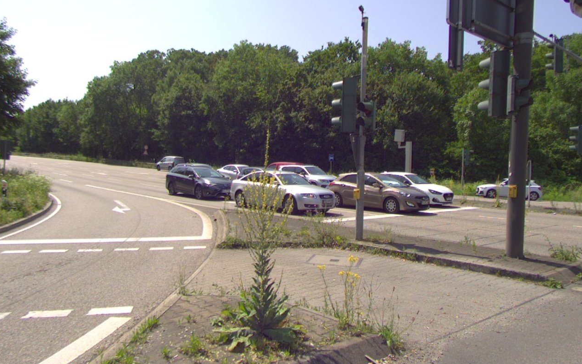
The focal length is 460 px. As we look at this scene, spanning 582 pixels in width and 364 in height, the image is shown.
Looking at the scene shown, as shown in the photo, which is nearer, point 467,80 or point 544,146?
point 544,146

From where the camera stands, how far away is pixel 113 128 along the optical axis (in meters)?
74.3

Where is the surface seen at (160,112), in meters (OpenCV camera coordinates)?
(-18.16, -9.26, 62.32)

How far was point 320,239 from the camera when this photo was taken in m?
9.54

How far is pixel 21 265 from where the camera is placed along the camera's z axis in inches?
291

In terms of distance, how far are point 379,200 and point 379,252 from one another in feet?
29.2

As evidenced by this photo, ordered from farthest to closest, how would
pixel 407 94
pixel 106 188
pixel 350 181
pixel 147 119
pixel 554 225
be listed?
pixel 147 119 → pixel 407 94 → pixel 106 188 → pixel 350 181 → pixel 554 225

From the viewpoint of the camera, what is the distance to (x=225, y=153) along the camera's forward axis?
58.9m

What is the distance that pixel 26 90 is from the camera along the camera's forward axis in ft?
86.5

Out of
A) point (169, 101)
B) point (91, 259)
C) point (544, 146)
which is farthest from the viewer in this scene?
point (169, 101)

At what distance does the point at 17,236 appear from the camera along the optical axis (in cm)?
1039

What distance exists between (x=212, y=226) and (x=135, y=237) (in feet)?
7.73

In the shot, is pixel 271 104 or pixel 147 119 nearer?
pixel 271 104

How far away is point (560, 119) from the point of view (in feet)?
139

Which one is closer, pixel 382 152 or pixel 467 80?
pixel 382 152

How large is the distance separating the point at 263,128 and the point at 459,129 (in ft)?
67.2

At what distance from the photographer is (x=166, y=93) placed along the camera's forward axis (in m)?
61.5

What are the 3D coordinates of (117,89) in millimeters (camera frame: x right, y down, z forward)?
(-27192, -13932, 69861)

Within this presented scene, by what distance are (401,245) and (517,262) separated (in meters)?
2.05

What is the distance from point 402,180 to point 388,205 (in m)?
1.74

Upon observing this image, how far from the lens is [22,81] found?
26290 mm

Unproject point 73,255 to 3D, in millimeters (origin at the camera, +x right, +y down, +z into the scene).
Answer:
(-4089, 1326, 8375)

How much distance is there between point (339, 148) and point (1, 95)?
101 ft
